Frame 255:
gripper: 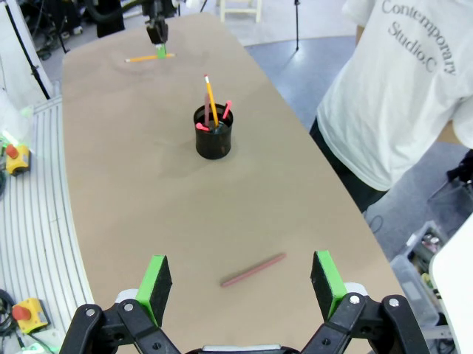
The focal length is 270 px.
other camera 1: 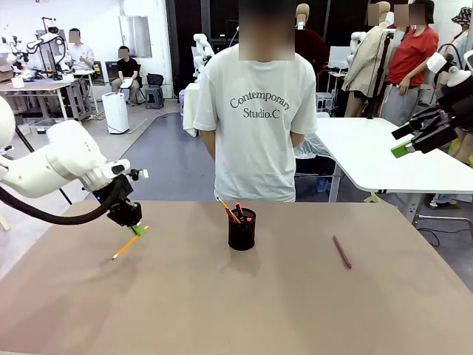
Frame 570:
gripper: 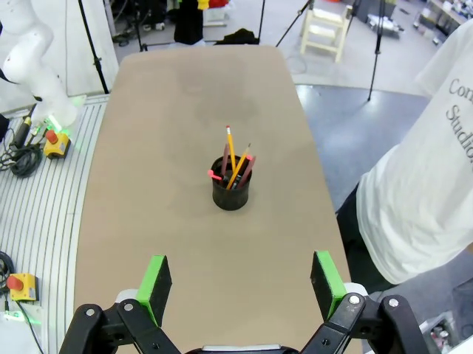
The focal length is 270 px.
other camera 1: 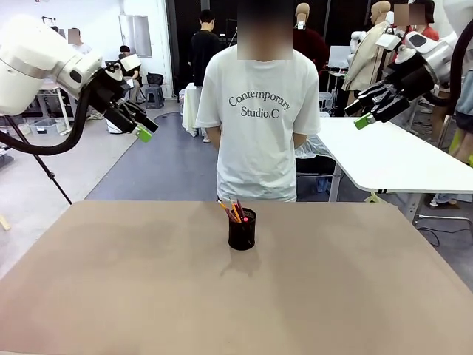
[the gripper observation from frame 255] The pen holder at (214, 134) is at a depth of 20.7 inches.
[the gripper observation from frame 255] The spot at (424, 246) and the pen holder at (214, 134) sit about 56.7 inches from each other.
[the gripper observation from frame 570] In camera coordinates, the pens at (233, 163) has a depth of 21.4 inches.
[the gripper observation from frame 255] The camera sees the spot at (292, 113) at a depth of 27.1 inches.
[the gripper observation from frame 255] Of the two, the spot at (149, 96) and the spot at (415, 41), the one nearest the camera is the spot at (415, 41).
